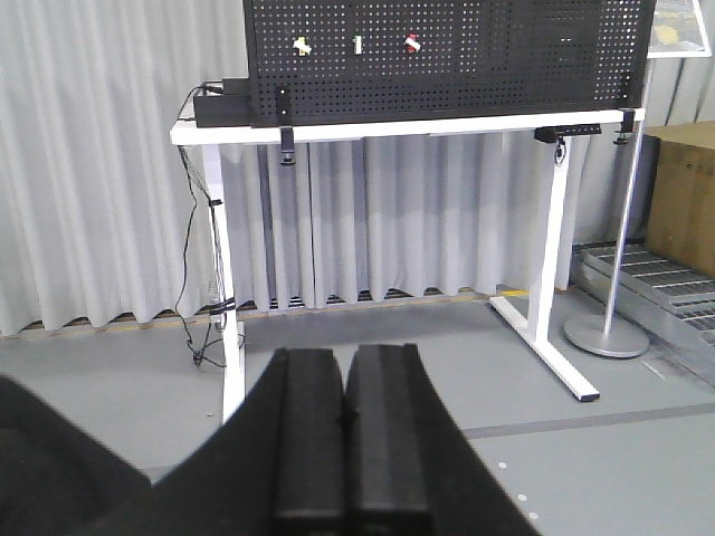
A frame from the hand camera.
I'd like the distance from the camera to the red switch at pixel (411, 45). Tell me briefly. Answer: Roughly 1.25 m.
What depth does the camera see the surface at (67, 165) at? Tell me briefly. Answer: About 1.88 m from the camera.
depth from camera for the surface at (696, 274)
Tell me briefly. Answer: Close to 2.02 m.
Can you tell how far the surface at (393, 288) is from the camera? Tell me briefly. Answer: Maybe 2.31 m.
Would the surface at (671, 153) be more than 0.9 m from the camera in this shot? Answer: Yes
